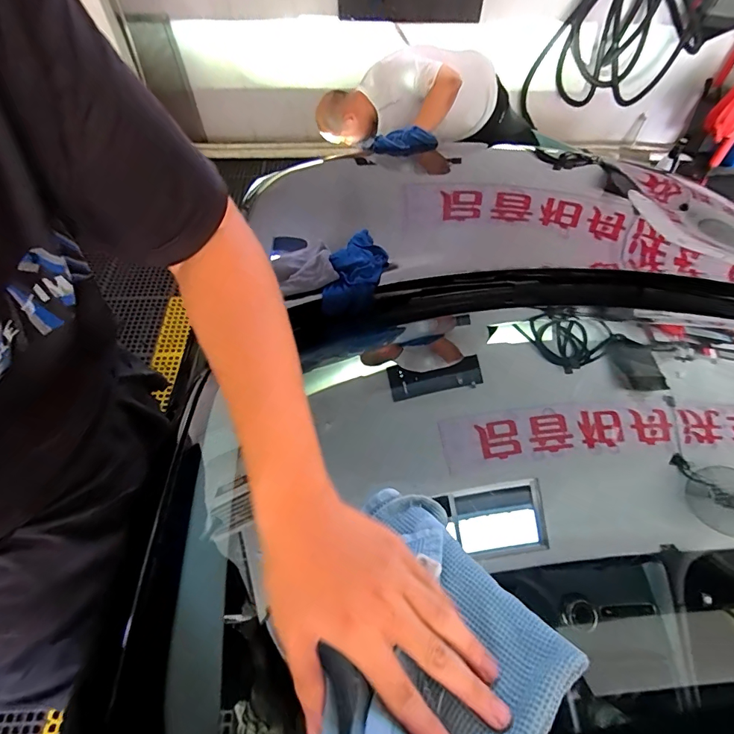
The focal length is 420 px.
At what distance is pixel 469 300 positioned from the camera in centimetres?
100.5

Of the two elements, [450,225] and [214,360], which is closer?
[214,360]

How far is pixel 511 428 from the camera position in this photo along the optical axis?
1.40m

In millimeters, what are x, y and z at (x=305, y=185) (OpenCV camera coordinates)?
(-282, -833, 1922)

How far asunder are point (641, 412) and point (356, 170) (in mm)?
1356

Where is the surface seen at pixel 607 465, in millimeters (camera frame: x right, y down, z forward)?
(716, 294, 1248)

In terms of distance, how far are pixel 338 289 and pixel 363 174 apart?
95.6 centimetres

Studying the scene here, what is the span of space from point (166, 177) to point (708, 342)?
1206 mm

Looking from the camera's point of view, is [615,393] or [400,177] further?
[400,177]

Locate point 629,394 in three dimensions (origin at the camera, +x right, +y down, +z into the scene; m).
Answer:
(0.743, 0.077, 1.187)

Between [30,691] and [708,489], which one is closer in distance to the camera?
[30,691]

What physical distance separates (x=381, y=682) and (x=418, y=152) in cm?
161.3

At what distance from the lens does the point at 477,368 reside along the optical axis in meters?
1.49

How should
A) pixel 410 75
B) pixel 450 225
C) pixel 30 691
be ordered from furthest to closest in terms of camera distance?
pixel 450 225, pixel 410 75, pixel 30 691

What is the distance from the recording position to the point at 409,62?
154.2cm

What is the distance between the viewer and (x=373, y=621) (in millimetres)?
253

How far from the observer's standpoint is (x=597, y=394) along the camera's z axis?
1.24 m

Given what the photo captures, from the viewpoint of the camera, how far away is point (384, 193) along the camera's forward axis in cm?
171.8

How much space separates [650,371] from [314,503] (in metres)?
1.18

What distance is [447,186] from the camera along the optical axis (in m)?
1.89

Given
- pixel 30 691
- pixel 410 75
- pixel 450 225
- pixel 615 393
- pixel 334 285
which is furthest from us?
pixel 450 225

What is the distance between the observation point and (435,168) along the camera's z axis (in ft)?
5.10

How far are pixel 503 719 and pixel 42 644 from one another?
1.611 feet
